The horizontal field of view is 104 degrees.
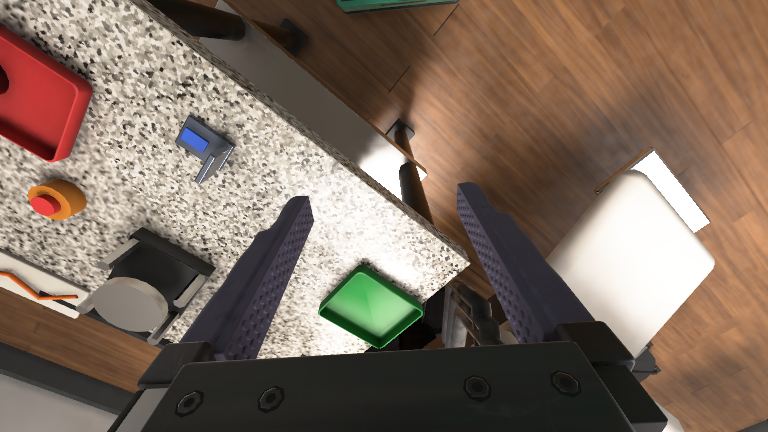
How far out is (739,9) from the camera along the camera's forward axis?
1.090 metres

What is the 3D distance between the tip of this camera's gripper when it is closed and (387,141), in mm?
673

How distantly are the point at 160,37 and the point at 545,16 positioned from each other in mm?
1253

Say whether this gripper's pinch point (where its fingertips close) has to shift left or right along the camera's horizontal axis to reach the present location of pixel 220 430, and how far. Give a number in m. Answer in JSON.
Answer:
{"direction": "left", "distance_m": 0.027}

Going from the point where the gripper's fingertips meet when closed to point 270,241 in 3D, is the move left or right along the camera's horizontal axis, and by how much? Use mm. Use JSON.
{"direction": "left", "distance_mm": 46}

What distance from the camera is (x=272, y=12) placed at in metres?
1.093

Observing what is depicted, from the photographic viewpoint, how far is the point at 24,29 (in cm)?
33.4

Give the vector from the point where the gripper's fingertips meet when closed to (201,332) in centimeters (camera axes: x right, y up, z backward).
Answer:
(-5.0, -4.0, 8.5)

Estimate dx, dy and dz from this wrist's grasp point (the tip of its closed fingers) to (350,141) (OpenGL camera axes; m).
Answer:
(-0.090, 0.194, -0.644)

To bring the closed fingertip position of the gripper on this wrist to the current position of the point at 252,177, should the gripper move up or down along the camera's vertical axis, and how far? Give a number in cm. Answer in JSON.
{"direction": "up", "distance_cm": 4.6}

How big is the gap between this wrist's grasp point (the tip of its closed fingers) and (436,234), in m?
0.315

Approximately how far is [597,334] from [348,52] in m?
1.279

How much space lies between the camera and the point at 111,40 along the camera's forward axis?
0.339 m

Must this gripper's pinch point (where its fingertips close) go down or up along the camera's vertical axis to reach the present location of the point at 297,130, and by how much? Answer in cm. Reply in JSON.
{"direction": "up", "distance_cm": 10.2}

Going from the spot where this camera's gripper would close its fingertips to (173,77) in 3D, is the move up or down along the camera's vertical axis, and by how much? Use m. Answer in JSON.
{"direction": "up", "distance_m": 0.157}

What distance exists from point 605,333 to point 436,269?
1.394ft

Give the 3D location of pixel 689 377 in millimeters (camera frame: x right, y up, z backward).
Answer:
(2110, -1115, -2075)

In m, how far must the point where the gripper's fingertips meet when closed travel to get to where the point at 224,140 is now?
0.309

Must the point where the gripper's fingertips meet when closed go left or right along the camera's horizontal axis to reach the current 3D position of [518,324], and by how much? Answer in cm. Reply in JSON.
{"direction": "right", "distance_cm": 4.0}

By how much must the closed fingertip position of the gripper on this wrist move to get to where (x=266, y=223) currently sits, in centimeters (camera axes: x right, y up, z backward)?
(-17.5, -1.9, -28.1)
